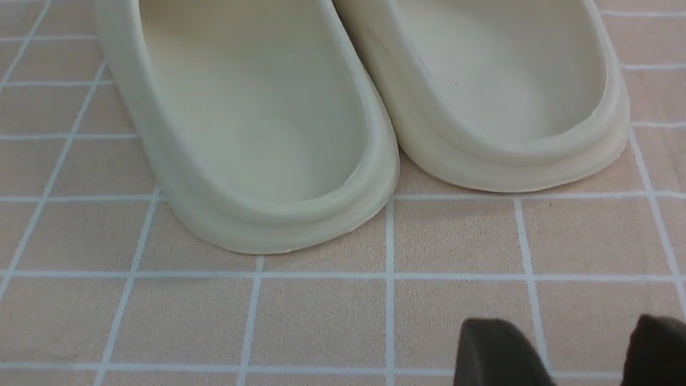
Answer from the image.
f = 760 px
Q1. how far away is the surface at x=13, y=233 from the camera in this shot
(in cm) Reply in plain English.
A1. About 31.1 centimeters.

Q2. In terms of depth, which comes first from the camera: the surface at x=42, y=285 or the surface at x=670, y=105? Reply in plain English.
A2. That would be the surface at x=42, y=285.

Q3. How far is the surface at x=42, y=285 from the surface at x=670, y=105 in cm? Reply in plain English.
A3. approx 26.9 centimeters

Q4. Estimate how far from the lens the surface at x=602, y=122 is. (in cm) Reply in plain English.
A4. Its depth is about 31.2 centimeters.

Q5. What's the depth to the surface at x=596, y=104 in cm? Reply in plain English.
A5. Looks like 31.9 centimeters.

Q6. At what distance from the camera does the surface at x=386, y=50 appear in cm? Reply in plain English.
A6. It's 31.7 centimeters away.

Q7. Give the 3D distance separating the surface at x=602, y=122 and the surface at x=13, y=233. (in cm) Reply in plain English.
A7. The distance is about 24.5 centimeters.

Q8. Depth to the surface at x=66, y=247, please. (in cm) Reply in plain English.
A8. It's about 30.3 centimeters away.

